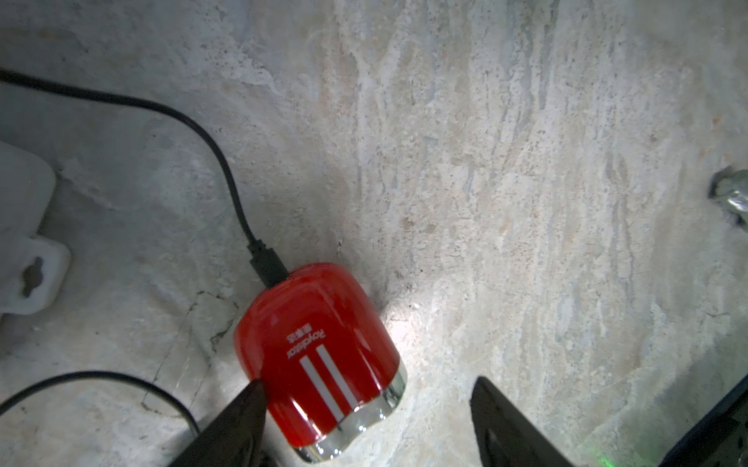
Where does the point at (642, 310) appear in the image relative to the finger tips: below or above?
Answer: In the image, the point at (642, 310) is above the finger tips.
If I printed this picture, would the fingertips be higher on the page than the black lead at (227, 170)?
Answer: No.
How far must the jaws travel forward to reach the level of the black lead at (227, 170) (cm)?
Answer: I'd say 5.5 centimeters.
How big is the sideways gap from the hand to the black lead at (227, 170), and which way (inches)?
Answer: Probably 2.5 inches to the left.
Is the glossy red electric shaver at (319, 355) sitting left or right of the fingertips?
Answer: Left for the glossy red electric shaver at (319, 355).
